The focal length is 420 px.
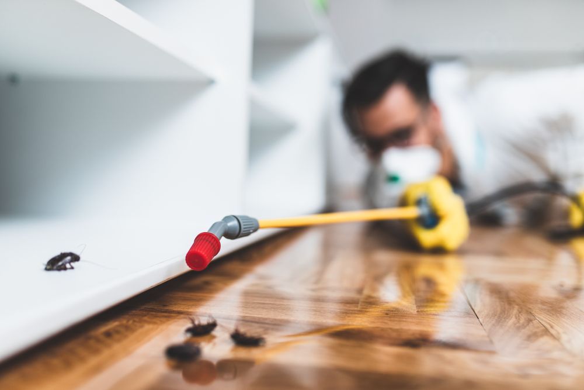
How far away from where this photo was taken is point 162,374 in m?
0.32

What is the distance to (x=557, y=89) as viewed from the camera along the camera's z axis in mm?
1401

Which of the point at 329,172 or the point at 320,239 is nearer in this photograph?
the point at 320,239

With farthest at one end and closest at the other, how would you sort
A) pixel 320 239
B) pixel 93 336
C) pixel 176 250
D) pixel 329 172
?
pixel 329 172 → pixel 320 239 → pixel 176 250 → pixel 93 336

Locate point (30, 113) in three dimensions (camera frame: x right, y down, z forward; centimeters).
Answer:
(-54, -17, 87)

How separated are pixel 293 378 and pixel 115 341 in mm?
170

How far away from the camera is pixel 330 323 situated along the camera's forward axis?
439 mm

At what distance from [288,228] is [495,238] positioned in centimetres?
59

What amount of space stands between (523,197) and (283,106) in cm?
98

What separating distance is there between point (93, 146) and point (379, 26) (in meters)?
2.36

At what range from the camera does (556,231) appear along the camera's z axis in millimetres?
1217

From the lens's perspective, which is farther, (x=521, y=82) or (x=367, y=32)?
(x=367, y=32)

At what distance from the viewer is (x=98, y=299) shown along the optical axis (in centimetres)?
35

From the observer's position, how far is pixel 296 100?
1.61 meters

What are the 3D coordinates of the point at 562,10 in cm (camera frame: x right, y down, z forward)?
(173, -118, 269)

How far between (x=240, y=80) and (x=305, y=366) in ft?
2.01

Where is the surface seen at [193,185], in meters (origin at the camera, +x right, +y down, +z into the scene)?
(-0.19, -0.02, 0.81)

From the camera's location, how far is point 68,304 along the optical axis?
32 cm

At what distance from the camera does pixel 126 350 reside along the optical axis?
356 millimetres

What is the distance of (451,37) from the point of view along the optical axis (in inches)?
118

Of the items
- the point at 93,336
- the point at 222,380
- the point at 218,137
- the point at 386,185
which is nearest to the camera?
the point at 222,380

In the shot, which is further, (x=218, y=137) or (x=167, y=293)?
(x=218, y=137)

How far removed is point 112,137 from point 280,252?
41 cm
